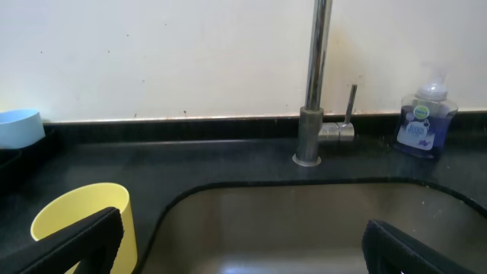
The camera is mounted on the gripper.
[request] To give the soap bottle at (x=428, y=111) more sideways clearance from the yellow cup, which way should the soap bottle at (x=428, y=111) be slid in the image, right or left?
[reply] right
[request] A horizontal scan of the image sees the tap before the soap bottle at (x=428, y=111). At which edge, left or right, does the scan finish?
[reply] right
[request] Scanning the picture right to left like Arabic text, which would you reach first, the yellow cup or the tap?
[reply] the tap
